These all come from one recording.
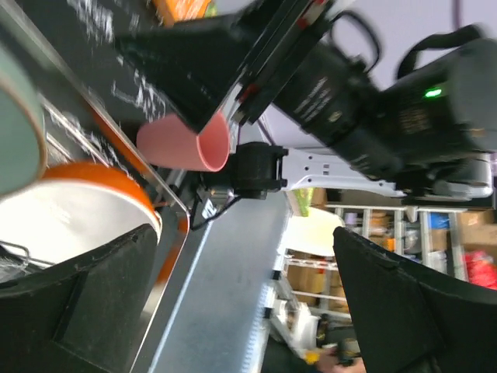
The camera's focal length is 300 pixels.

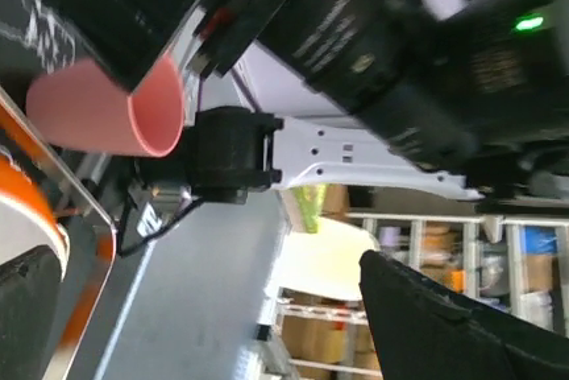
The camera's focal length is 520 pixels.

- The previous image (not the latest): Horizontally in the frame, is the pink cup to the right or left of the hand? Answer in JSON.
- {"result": "left"}
